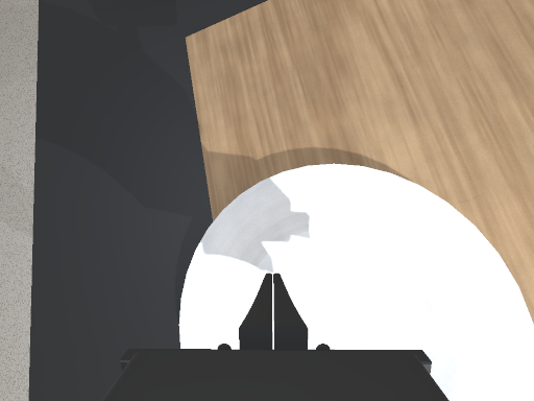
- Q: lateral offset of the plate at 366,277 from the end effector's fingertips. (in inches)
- Around 2.3 inches to the right.
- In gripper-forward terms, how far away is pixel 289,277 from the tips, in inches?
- 0.2 inches more.
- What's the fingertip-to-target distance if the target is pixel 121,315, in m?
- It measures 0.133 metres.
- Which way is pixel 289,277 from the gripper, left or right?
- My answer: right.
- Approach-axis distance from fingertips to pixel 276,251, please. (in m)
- 0.013 metres forward.
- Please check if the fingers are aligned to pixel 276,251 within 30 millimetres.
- Yes.
